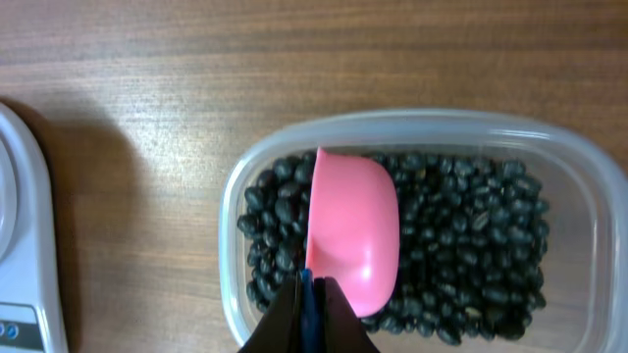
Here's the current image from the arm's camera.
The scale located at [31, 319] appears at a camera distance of 23.8 centimetres.
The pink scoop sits 3.1 centimetres from the gripper's fingertips.
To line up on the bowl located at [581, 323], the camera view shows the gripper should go down.
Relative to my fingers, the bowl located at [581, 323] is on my right.
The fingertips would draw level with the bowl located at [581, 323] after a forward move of 6.1 centimetres.
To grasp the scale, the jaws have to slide left.
